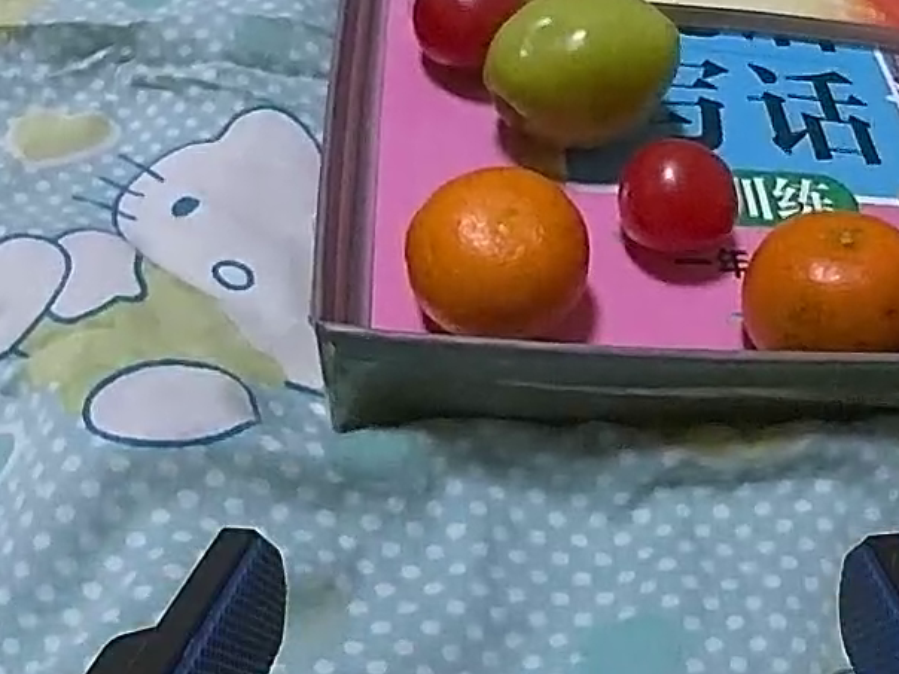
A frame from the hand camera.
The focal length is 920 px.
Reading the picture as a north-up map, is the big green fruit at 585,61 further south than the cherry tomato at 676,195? No
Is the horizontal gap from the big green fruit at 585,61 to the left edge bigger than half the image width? Yes
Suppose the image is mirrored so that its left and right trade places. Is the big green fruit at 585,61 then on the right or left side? Left
